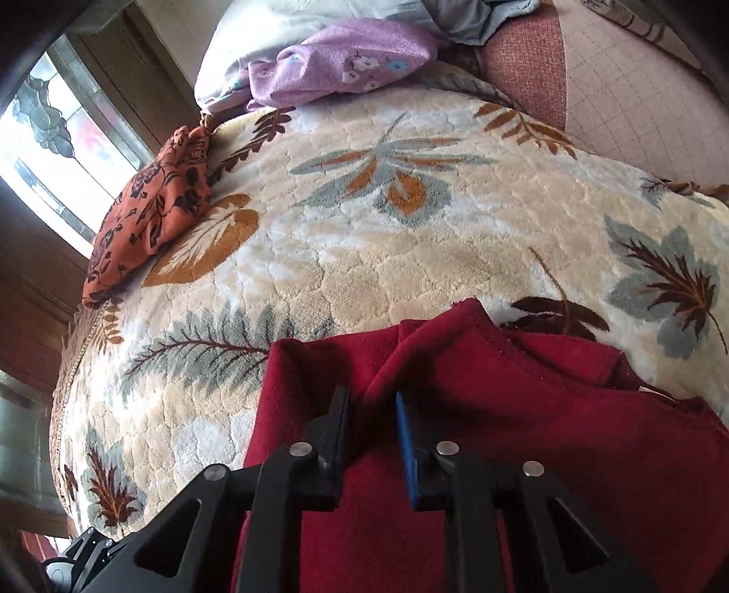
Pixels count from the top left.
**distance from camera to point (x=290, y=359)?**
roughly 13.3 centimetres

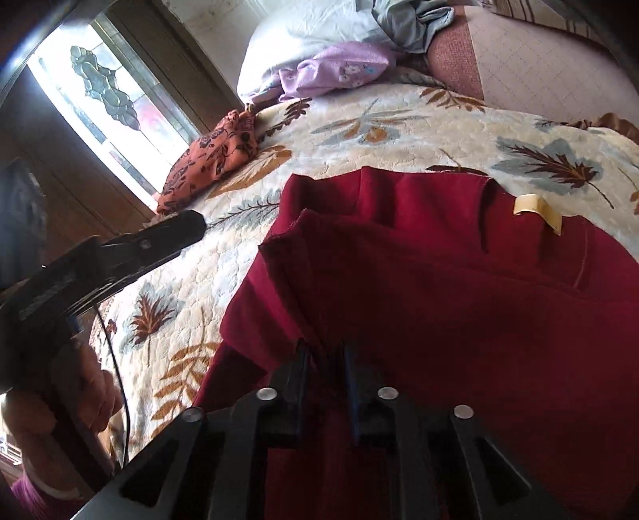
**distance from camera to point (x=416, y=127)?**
roughly 25.8 centimetres

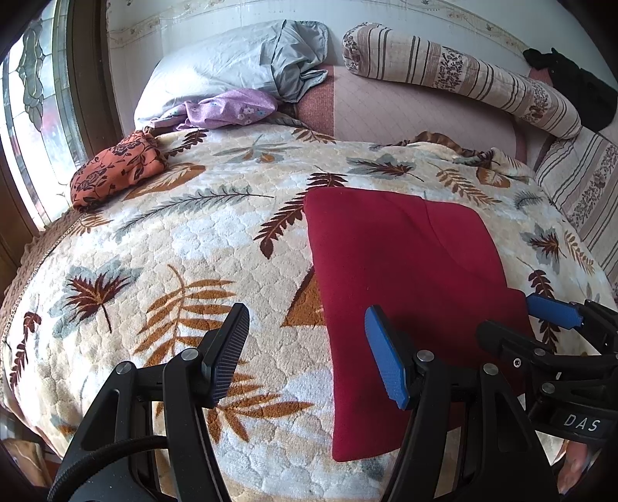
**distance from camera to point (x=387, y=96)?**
roughly 50.7 centimetres

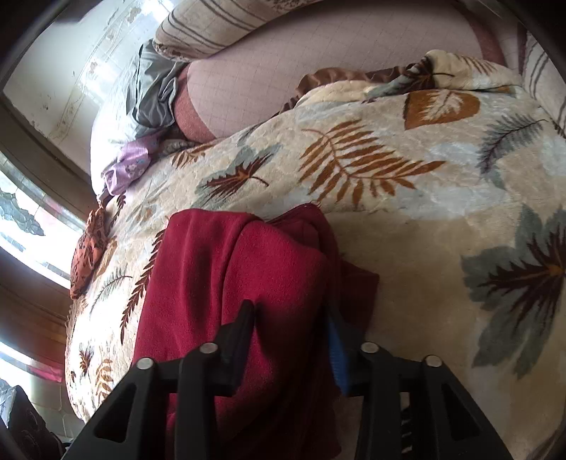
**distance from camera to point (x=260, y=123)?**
roughly 36.1 centimetres

